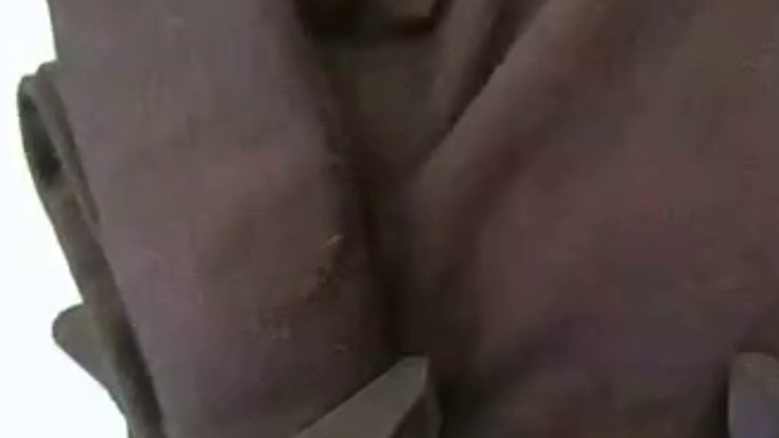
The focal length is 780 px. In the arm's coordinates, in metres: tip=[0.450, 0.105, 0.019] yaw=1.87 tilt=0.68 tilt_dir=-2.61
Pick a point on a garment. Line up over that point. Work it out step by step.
Garment: pixel (606, 117)
Spot straight below the gripper: (585, 412)
Gap right in the picture ≈ 0.005 m
Gap up in the picture ≈ 0.044 m
Picture right, in the arm's axes = (cos(yaw), sin(yaw)) = (cos(1.87), sin(1.87)) = (-0.295, 0.956)
Picture up, in the arm's axes = (-sin(yaw), cos(yaw)) = (-0.956, -0.295)
Move = gap right * picture right + gap up * picture up = 0.005 * (-0.295, 0.956) + 0.044 * (-0.956, -0.295) = (-0.044, -0.008) m
Goal = tip + move = (0.450, 0.105) + (-0.044, -0.008) = (0.406, 0.097) m
Distance to move = sqrt((-0.044)^2 + (-0.008)^2) = 0.045 m
Lined up already (within 0.02 m)? 0.045 >= 0.02, so no
